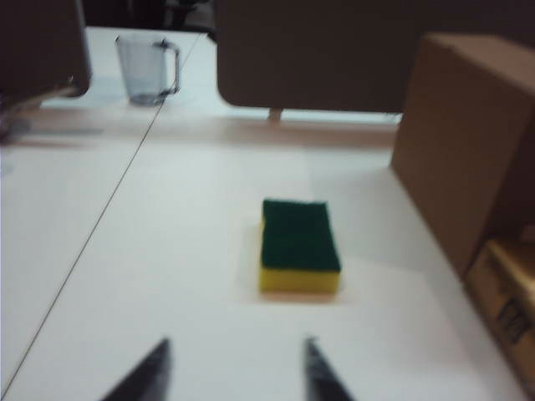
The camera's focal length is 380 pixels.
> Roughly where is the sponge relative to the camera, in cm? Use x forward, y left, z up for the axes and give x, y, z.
(32.8, -2.2, -5.2)
